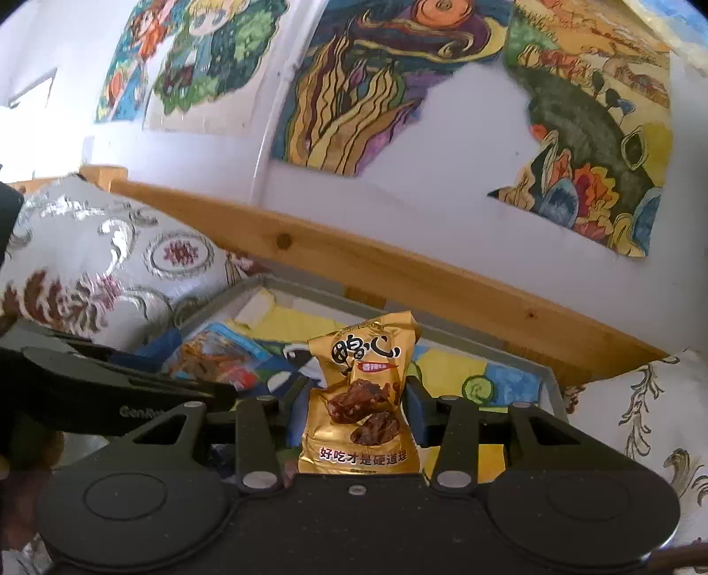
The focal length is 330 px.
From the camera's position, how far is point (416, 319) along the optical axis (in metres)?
0.356

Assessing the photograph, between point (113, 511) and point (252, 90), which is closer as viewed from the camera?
point (113, 511)

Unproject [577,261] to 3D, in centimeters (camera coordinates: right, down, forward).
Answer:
(27.8, -5.4, 35.0)

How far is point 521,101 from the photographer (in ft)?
1.034

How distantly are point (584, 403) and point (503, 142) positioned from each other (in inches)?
12.10

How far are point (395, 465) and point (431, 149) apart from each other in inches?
14.24

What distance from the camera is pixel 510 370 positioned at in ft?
1.080

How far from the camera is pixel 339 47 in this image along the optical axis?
352mm

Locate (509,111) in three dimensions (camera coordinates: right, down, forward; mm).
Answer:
(186, -237, 325)

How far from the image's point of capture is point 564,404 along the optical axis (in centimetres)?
27.3

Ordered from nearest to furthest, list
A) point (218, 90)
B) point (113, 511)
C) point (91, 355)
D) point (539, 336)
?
point (113, 511)
point (91, 355)
point (539, 336)
point (218, 90)

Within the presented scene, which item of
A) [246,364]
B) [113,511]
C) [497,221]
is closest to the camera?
[113,511]

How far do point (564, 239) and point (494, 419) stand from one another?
14.20 inches

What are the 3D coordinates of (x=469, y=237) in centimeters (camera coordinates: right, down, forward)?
(13.6, -8.1, 38.3)

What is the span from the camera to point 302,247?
37.1cm

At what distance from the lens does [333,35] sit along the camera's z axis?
1.140ft

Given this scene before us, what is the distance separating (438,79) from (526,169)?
0.157m

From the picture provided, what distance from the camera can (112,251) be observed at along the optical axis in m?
0.266

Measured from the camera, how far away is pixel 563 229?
0.345m

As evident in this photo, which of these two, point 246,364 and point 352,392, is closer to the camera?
point 352,392

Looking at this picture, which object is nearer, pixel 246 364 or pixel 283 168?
pixel 246 364

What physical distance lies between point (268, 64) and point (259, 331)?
38.6cm

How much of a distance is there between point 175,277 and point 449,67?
1.329 ft
